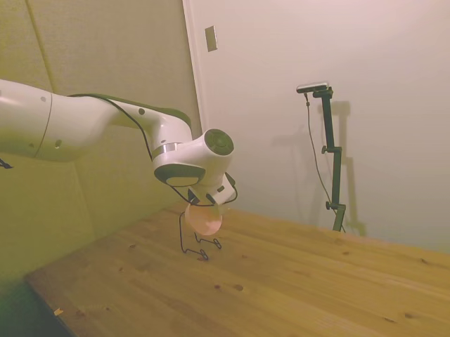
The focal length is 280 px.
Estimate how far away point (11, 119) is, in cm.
37.6
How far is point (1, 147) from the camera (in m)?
0.390
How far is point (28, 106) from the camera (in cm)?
38.8
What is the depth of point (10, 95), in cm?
37.8
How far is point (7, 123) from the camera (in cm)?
37.4
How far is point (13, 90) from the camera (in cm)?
38.4
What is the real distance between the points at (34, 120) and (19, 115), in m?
0.018
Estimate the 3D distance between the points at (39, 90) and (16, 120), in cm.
6.3
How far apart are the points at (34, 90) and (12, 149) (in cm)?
9.1
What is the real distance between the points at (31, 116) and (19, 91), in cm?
3.9
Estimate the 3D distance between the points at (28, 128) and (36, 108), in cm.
3.1
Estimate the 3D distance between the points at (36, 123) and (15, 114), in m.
0.027
